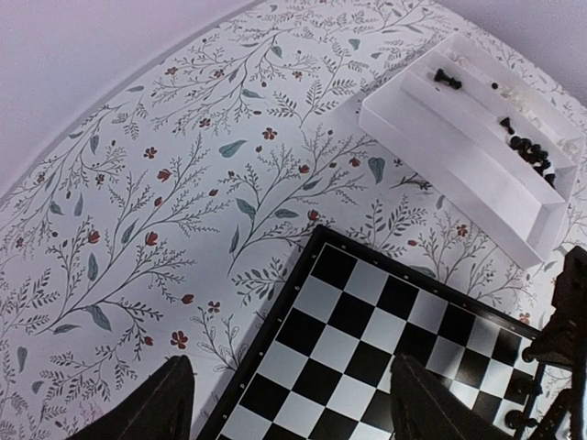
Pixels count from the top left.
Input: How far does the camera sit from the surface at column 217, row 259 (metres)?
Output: 0.286
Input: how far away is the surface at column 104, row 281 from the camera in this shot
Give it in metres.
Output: 0.276
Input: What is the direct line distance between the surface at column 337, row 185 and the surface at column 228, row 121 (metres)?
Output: 0.148
